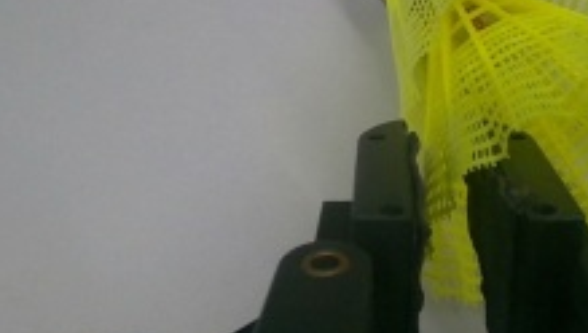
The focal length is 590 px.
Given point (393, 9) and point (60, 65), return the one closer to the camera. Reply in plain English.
Measured from the camera, the closer of point (393, 9) and point (60, 65) is point (393, 9).
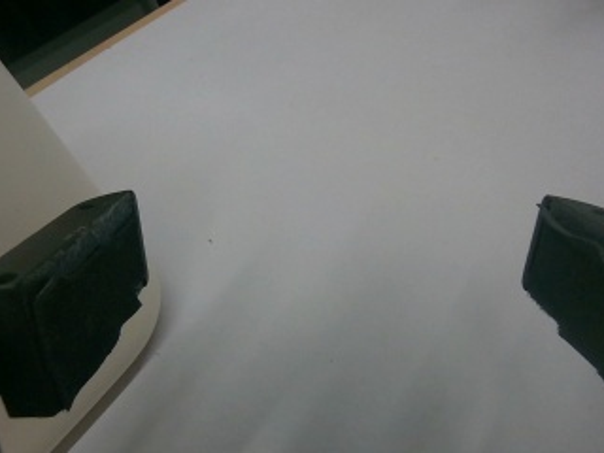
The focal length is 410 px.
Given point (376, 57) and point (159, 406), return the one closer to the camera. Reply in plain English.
Measured from the camera, the closer of point (376, 57) and point (159, 406) is point (159, 406).
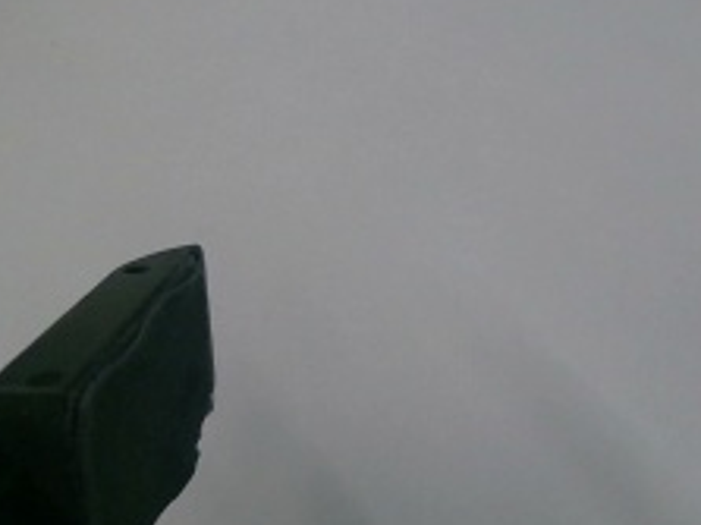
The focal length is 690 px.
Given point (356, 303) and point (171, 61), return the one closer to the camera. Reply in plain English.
Measured from the camera, the closer of point (356, 303) and point (171, 61) is point (356, 303).
